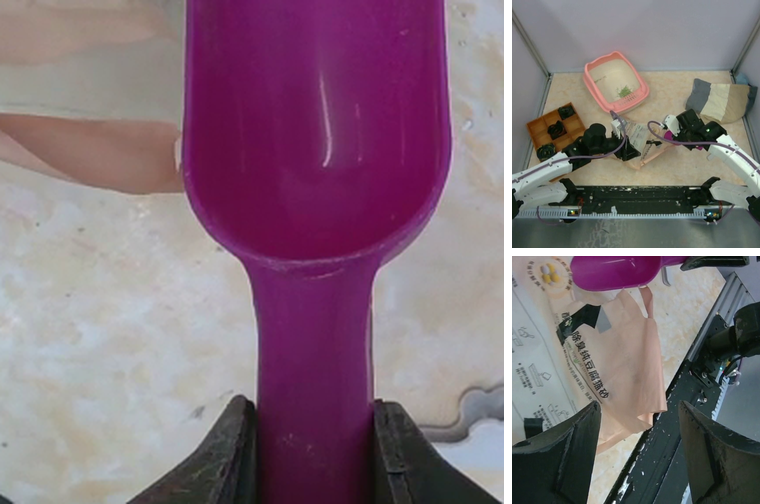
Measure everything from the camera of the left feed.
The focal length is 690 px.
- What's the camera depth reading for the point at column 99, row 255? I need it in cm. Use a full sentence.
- From the lens, the point at column 99, row 255 is about 26.4 cm away.
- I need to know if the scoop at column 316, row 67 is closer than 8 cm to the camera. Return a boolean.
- false
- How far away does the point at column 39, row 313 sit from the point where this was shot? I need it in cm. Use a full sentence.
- The depth of the point at column 39, row 313 is 26.8 cm.
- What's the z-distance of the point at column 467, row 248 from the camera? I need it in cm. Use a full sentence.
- The point at column 467, row 248 is at a depth of 28.7 cm.
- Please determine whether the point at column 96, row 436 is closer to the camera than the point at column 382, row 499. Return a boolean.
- false
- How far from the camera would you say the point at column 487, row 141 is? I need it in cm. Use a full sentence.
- The distance between the lens and the point at column 487, row 141 is 27.0 cm.
